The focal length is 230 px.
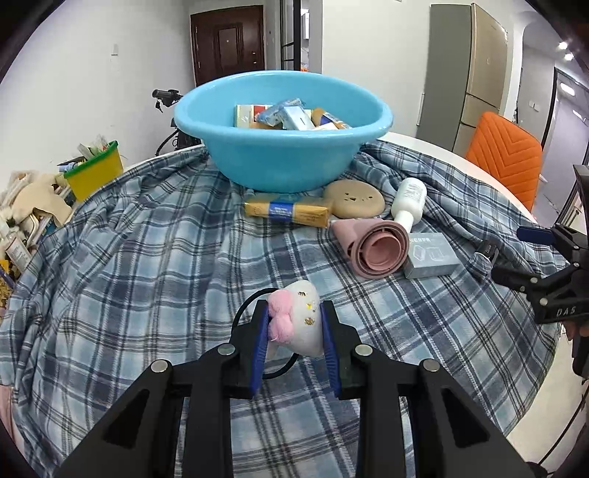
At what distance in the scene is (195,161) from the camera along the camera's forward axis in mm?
385

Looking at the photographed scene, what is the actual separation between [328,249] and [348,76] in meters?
1.61

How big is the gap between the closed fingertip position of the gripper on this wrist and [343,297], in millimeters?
73

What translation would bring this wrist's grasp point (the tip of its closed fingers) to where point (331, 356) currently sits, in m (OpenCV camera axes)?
(0.015, 0.008, -0.049)

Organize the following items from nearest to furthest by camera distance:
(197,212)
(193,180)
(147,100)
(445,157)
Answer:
(197,212)
(193,180)
(445,157)
(147,100)

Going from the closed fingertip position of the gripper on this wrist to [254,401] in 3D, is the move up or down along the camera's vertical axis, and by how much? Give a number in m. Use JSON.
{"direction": "down", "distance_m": 0.071}

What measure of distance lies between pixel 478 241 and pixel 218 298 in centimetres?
29.6

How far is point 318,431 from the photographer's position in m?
0.11

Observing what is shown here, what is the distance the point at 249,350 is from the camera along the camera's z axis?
0.263ft

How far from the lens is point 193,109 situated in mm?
251

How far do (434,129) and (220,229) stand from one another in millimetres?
1968

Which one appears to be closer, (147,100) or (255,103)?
(255,103)

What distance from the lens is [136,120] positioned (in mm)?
1007

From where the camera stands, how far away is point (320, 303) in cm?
12.0

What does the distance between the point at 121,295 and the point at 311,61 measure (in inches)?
72.21

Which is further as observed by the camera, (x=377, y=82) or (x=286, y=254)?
(x=377, y=82)

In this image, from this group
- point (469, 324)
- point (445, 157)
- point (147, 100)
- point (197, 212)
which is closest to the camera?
point (469, 324)

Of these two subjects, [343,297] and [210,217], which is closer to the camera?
[343,297]

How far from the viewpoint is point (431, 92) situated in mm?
1266

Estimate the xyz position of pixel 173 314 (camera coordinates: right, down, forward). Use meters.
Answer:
(-0.105, 0.057, 0.171)

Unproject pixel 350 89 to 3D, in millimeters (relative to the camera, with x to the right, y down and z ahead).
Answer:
(98, -278, 316)

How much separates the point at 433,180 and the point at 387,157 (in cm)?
9.1

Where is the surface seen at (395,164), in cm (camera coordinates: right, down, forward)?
(16.7, -13.9, 32.9)

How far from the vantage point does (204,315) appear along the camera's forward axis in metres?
0.16

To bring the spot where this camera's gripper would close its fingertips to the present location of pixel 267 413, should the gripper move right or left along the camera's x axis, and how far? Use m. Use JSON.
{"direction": "left", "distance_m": 0.018}

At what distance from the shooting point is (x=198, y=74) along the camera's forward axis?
2.72 meters

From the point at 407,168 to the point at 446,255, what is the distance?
0.18 metres
